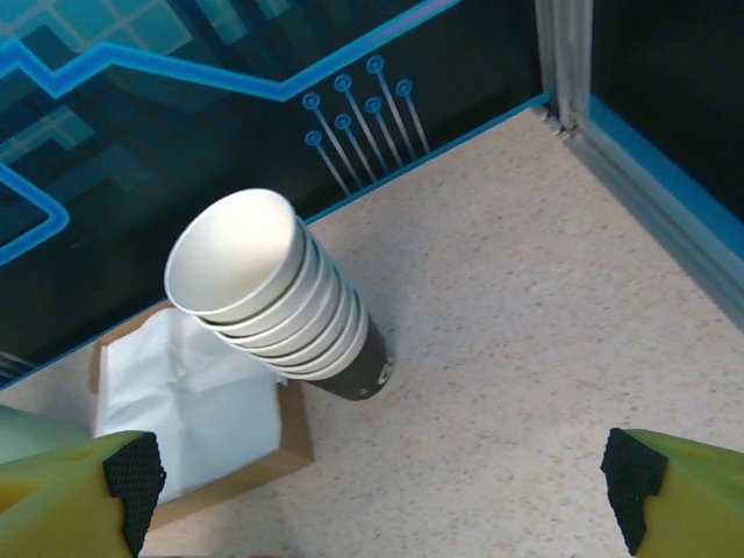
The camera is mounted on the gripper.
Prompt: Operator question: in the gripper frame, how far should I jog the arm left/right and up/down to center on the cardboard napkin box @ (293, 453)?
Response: It's 68 mm to the left and 219 mm down in the gripper's frame.

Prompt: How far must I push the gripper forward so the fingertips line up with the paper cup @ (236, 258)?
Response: The paper cup @ (236, 258): 201 mm.

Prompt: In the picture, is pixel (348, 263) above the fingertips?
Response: Yes.

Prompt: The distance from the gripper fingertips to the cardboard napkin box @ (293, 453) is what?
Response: 307 mm from the fingertips.

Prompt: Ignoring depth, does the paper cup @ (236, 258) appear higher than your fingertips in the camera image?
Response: Yes.

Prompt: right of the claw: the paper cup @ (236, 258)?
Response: No

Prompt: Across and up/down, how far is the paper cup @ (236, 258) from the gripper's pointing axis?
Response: The in-plane displacement from the gripper axis to the paper cup @ (236, 258) amounts to 90 mm to the left and 43 mm down.

